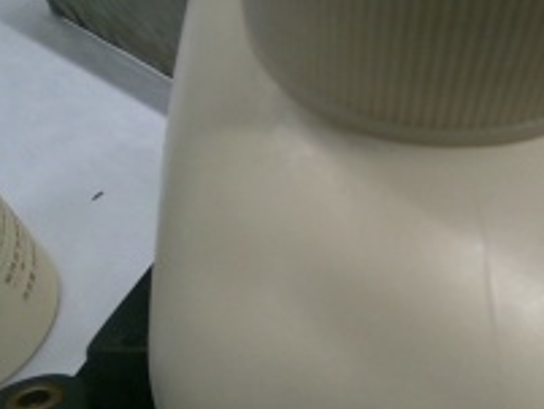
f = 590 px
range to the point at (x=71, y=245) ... 26 centimetres
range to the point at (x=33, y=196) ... 28 centimetres
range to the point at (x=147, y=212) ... 27 centimetres
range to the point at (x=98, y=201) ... 28 centimetres
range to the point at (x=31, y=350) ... 23 centimetres
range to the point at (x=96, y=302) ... 25 centimetres
